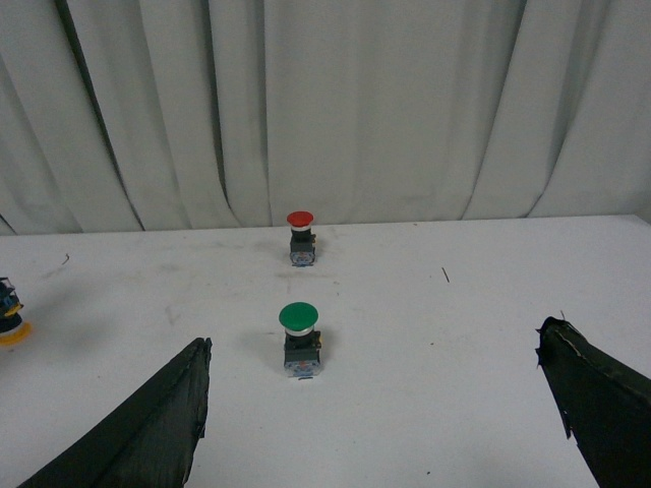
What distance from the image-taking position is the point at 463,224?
70.2 centimetres

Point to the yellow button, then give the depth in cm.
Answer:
(8, 318), 46.9 cm

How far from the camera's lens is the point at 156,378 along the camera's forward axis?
3.25 inches

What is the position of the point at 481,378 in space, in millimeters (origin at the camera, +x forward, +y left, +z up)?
(414, -159, -134)

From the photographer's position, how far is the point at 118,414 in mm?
74

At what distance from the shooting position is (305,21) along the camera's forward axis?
515 millimetres

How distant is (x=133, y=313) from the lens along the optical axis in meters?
0.52

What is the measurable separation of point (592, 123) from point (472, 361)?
1.357 ft

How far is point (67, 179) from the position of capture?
64.4 cm

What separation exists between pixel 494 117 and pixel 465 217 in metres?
0.18

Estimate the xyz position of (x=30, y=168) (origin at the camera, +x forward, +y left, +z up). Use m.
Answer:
(0.643, 0.476, 0.129)

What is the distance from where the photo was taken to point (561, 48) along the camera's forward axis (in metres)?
0.54

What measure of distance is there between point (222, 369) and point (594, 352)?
0.40 m

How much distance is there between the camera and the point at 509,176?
644 mm

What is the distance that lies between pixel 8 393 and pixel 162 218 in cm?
34.6

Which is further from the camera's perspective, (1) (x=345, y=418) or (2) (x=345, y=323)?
(2) (x=345, y=323)

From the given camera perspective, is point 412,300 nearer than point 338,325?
No

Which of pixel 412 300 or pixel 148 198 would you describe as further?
pixel 148 198
